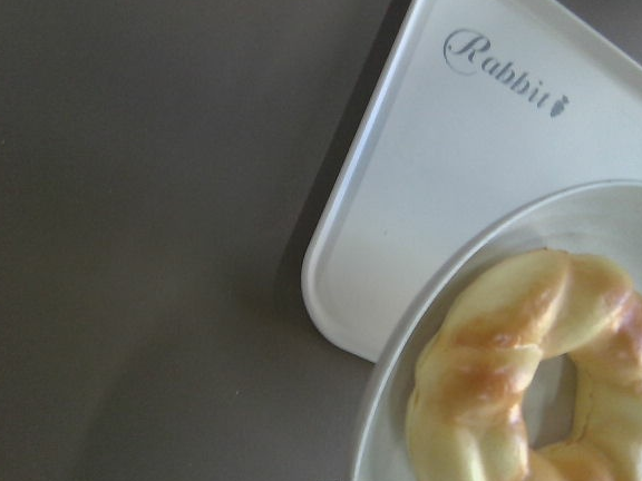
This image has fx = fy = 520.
For the log: distance between the donut near (542, 382) and the spot at (522, 144)? Answer in a sentence. Answer: They're about 165 millimetres apart.
130 millimetres — is the spot at (237, 364) closer than that to the camera? (Y/N) Answer: N
The donut near (542, 382) and the spot at (519, 418): which of them is farther from the lens? Tell me briefly. Answer: Probably the donut near (542, 382).
What depth does the camera see the spot at (622, 288) at? Answer in a sentence. Answer: The spot at (622, 288) sits about 172 millimetres away.
does the spot at (58, 65) sit closer to the lens than the spot at (522, 144) does
(Y/N) Answer: Y
Camera-to-spot at (269, 333) range? Tell me briefly. Answer: About 258 millimetres from the camera.
